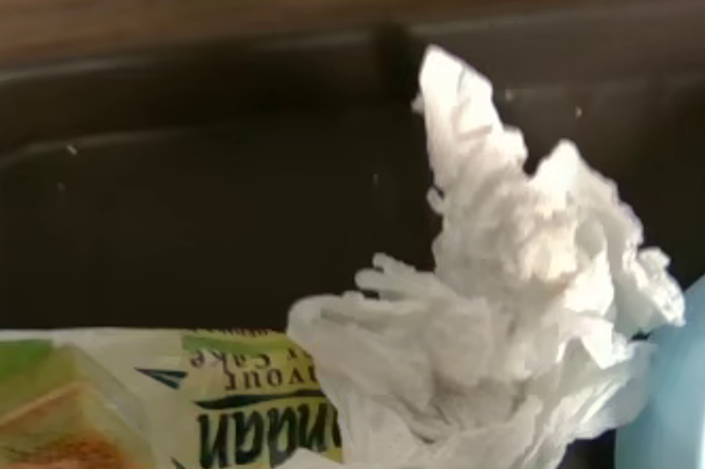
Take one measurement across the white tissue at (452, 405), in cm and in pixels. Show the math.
Real size ~ 5.1 cm
Endpoints: (289, 319), (560, 462)
Size in the image = sqrt((560 - 289)**2 + (462 - 319)**2) = 306 px
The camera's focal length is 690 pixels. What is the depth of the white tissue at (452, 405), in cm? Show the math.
Distance from the camera = focal length * real size / size in the image = 690 * 5.1 / 306 = 11.5 cm
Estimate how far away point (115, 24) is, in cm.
15.7
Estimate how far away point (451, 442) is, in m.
0.111
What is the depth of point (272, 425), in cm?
12.3
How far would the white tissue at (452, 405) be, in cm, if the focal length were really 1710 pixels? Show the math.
Distance from the camera = focal length * real size / size in the image = 1710 * 5.1 / 306 = 28.5 cm
